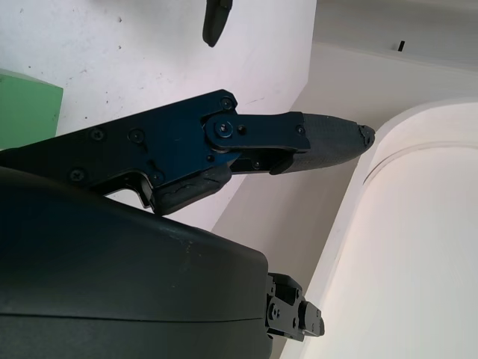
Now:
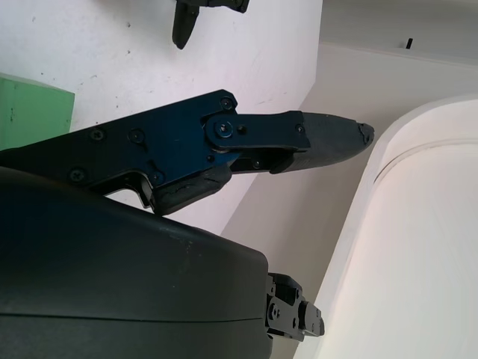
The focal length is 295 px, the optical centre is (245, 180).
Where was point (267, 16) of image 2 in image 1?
[260, 14]
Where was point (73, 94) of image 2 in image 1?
[62, 89]
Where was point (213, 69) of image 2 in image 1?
[205, 66]
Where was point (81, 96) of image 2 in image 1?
[70, 90]
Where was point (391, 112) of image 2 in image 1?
[382, 113]
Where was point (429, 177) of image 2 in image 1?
[418, 178]
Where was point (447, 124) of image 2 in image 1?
[436, 127]
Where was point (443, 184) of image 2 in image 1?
[431, 185]
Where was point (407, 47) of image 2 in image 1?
[399, 49]
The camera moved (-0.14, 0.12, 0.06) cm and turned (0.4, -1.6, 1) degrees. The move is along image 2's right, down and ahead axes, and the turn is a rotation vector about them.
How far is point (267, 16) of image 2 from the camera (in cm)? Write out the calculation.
Match in image 1: (260, 14)
Lens distortion: small
Corrected for the turn = (260, 14) rotated by (-0.4, 1.6, -1) degrees = (265, 16)
Disparity in x = 265 - 267 = -2 px, too small to triangulate
Estimated depth ~ 54.6 cm
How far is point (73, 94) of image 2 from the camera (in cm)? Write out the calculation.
Match in image 1: (62, 89)
Lens distortion: small
Corrected for the turn = (62, 89) rotated by (-0.4, 1.6, -1) degrees = (72, 96)
Disparity in y = 96 - 94 = 2 px, too small to triangulate
Estimated depth ~ 22.8 cm
